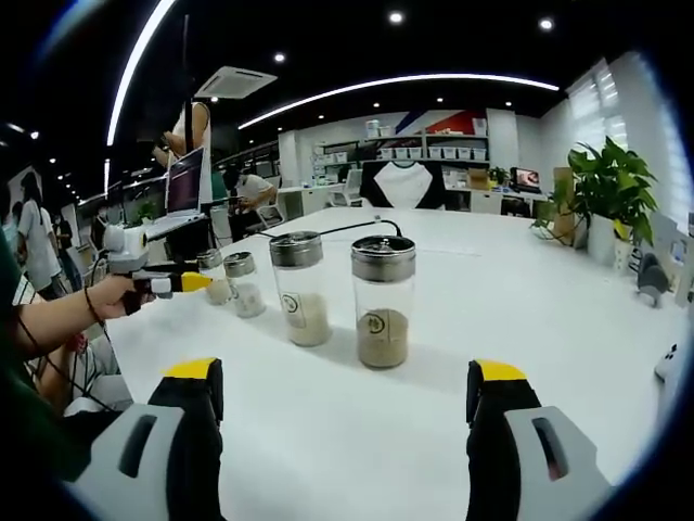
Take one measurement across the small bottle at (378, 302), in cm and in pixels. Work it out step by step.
Physical span ≈ 4.7 cm
Endpoints: (356, 302), (411, 302)
Span in pixels = 411 - 356 = 55 px
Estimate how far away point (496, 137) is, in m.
3.499
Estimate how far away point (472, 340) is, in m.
0.223
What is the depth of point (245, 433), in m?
0.137
